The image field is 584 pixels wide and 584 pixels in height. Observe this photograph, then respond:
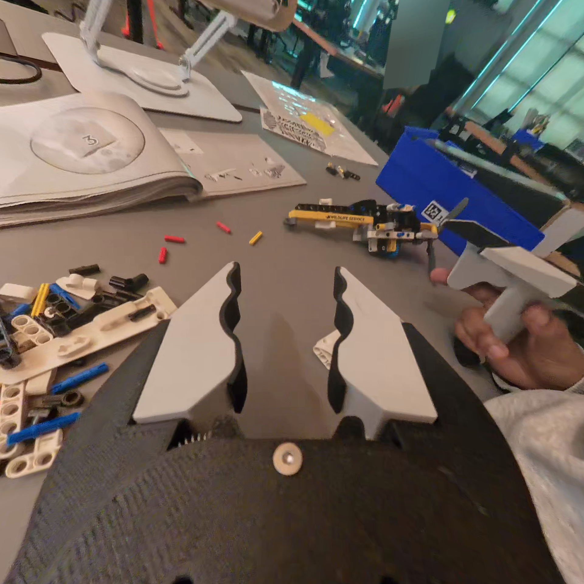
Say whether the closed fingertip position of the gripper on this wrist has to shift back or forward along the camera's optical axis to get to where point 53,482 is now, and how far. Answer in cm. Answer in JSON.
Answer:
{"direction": "back", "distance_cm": 10.3}

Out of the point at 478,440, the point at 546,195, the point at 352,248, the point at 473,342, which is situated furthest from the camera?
the point at 546,195

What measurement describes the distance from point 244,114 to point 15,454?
0.510 metres

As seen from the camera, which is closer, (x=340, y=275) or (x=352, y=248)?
(x=340, y=275)

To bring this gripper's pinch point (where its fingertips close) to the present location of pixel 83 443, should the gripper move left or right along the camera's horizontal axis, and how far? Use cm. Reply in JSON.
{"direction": "left", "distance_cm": 4.8}

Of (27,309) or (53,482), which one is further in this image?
(27,309)

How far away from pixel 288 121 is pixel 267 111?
0.045 m

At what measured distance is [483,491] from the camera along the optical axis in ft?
0.161

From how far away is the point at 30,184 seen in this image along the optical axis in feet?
0.587

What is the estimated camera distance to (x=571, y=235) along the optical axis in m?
0.393

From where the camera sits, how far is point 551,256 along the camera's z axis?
44.0 centimetres

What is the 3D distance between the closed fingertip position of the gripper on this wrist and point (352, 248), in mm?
197

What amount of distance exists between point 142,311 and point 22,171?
14.7cm

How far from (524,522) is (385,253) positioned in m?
0.317

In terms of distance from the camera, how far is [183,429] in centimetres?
6.0

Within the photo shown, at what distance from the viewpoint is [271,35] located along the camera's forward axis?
3.801 m

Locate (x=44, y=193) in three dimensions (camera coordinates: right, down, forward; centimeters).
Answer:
(-18.0, -7.2, 17.8)

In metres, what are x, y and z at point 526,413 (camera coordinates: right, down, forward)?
(0.186, 0.097, 0.195)

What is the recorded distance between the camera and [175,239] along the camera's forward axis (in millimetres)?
213

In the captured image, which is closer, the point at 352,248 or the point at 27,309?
the point at 27,309

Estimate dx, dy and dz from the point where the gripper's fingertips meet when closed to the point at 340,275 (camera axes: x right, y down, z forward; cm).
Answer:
(2.5, 0.6, -2.9)

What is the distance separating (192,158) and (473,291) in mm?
347

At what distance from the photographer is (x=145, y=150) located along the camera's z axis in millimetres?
223

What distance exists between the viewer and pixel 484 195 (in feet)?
1.277

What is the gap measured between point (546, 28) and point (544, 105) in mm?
1205

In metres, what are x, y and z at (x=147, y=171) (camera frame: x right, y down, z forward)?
(-0.126, -0.105, 0.214)

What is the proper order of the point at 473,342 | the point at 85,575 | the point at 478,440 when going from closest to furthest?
the point at 85,575 < the point at 478,440 < the point at 473,342
